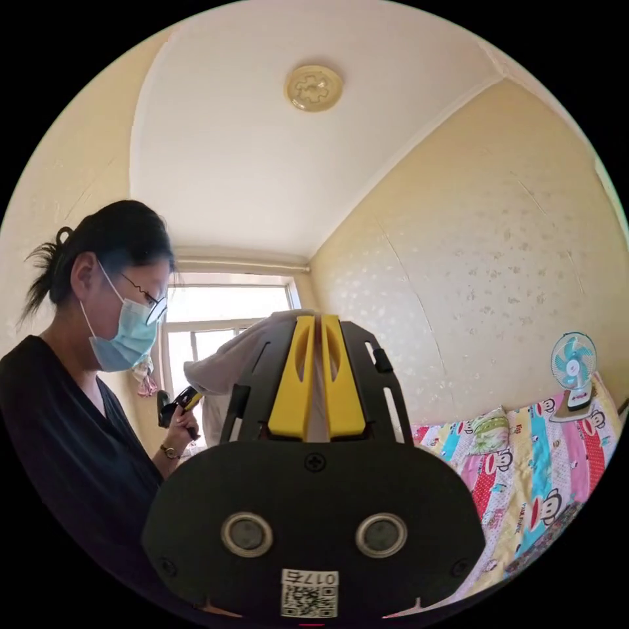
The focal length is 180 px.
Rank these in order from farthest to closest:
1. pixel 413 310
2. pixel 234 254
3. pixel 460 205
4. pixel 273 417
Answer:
pixel 234 254, pixel 413 310, pixel 460 205, pixel 273 417

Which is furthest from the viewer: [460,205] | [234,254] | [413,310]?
[234,254]

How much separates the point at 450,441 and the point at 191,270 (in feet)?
10.25

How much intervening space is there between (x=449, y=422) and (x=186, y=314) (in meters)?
3.12

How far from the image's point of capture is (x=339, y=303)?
236.4 centimetres

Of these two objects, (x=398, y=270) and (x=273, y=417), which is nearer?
(x=273, y=417)

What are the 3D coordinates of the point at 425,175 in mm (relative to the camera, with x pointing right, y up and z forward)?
(1029, 1317, 1150)

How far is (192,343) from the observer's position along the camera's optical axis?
1.89 meters

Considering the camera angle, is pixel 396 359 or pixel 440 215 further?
pixel 396 359

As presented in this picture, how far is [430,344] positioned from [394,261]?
0.85 meters

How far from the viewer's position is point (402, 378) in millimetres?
1674

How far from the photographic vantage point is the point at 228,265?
2219 mm

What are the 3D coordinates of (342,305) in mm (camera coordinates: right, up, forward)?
(389, 197, 2322)

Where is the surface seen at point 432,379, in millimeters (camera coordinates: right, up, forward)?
(1092, -533, 1408)

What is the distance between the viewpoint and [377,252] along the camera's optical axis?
178.9cm

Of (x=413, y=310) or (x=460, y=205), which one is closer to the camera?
(x=460, y=205)

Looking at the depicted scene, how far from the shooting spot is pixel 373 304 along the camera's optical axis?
1.92 metres

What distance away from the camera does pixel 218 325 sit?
217.0 cm

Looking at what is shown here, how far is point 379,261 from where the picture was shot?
1785 mm

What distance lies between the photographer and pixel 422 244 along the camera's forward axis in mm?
1355

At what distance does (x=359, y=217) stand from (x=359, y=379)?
2269 millimetres

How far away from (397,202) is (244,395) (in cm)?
203.4

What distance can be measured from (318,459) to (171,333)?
2.43 metres
